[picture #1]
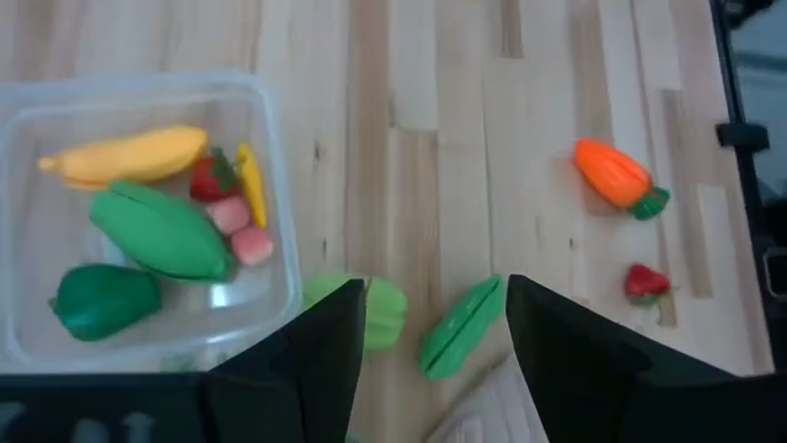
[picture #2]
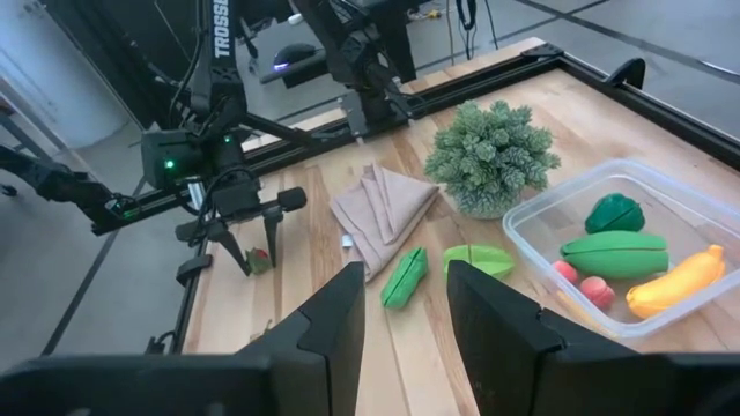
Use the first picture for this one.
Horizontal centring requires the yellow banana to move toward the right.
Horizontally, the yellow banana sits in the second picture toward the right.
